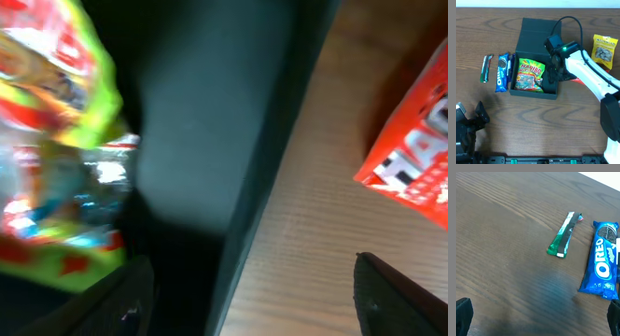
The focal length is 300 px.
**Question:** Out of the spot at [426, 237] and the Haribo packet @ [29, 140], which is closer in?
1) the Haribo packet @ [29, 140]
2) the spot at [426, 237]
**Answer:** 1

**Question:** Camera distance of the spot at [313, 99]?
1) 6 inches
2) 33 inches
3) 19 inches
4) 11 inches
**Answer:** 1

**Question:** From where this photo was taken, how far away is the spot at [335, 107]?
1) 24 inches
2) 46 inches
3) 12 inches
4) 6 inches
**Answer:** 4

